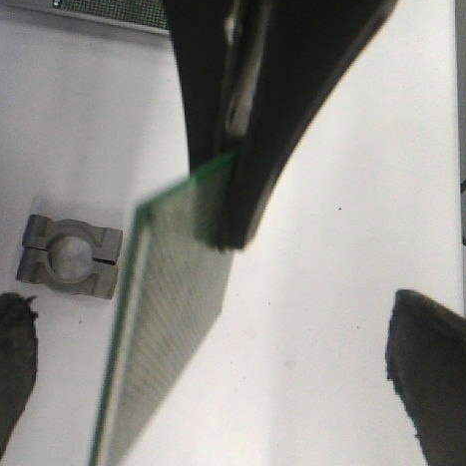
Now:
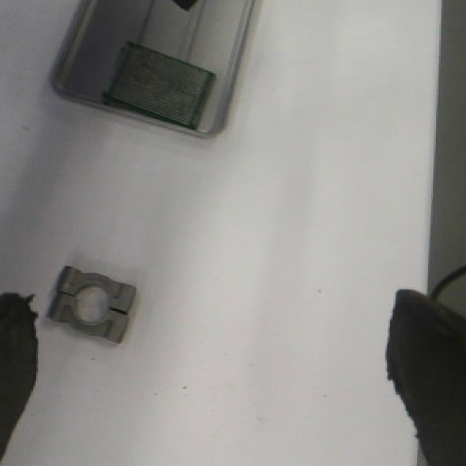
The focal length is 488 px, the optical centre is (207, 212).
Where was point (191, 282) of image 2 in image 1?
hidden
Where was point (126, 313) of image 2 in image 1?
[114, 263]
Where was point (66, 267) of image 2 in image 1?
[32, 216]
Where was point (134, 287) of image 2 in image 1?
[119, 231]
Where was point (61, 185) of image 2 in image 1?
[10, 116]
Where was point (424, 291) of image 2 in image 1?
[458, 196]
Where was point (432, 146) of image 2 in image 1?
[451, 24]
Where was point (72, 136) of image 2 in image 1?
[14, 53]
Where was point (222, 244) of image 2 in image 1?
hidden
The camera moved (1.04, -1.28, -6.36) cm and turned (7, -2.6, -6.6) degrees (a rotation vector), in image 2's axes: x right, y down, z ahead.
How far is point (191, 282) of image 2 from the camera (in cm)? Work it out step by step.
Match in image 1: hidden, so can't triangulate
Estimated depth: about 35.4 cm
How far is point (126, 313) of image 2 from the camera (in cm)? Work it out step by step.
Match in image 1: (114, 263)
Lens distortion: small
Corrected for the turn = (114, 263) rotated by (-7, 2.6, 6.6) degrees = (126, 314)
Parallax in y = 314 - 313 = 1 px, too small to triangulate
Estimated depth: about 33.2 cm
